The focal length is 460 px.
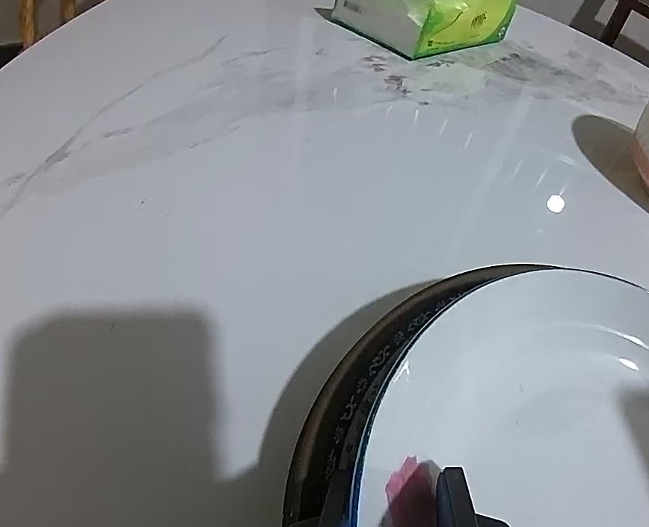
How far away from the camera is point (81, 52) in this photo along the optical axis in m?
0.335

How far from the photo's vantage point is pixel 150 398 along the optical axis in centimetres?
15.5

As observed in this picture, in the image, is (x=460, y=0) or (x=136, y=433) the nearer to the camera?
(x=136, y=433)

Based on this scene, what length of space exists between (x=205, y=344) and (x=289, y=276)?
4.5 centimetres

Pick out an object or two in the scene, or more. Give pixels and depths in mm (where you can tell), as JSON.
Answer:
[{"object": "blue plate", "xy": [363, 404]}, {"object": "floral plate", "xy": [561, 411], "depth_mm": 132}]

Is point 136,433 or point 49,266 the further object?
point 49,266

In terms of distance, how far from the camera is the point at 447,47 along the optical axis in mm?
338

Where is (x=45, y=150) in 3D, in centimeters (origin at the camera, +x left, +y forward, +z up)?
(17.5, 24.6, 8.0)

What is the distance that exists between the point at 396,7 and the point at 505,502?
33.5 cm

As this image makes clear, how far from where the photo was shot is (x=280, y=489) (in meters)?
0.138

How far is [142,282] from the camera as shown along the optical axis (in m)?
0.187

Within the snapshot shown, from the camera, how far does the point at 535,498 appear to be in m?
0.115

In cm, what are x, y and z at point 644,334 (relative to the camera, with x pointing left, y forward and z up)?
(-11.8, 13.9, -2.1)

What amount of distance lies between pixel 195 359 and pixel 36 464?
0.076 m

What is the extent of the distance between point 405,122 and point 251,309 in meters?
0.158

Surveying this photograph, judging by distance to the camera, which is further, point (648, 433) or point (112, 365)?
point (112, 365)

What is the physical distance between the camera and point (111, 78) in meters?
0.300

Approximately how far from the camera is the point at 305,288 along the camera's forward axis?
189 mm
